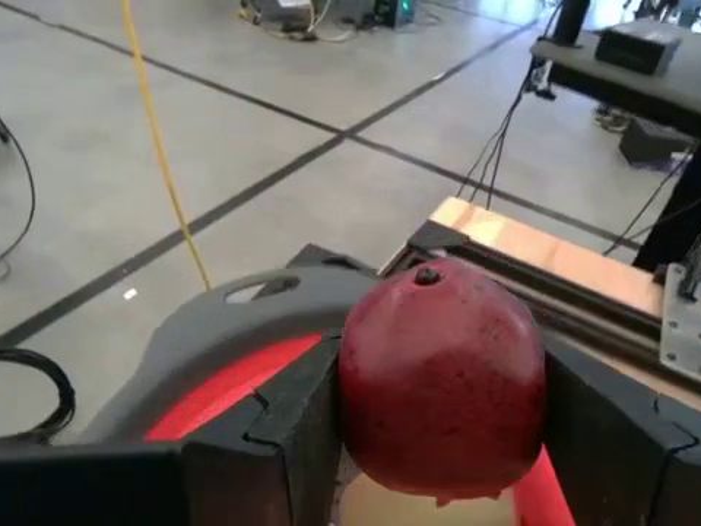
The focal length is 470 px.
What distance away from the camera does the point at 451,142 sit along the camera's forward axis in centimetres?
284.8

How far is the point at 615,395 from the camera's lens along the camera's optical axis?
69 mm

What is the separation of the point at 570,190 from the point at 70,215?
2403 millimetres

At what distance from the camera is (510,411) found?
0.079 meters

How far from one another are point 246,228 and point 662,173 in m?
2.500

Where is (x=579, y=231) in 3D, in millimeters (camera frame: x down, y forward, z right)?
(-154, 2215, 1120)

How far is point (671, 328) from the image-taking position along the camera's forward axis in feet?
1.598

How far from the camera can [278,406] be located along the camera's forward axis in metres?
0.071

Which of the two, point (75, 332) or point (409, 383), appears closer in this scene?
point (409, 383)

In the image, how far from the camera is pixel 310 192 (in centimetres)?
232.6

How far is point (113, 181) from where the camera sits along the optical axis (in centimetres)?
225.9

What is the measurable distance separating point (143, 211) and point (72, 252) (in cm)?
33.8

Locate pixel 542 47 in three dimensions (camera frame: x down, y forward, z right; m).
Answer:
(-0.438, 0.926, 0.390)

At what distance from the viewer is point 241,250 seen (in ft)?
6.461

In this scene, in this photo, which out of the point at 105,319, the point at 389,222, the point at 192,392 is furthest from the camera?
the point at 389,222

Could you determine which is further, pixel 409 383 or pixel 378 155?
pixel 378 155

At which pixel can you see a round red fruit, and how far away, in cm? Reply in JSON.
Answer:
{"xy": [435, 383], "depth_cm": 7.9}

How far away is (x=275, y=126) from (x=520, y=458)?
292.1 centimetres
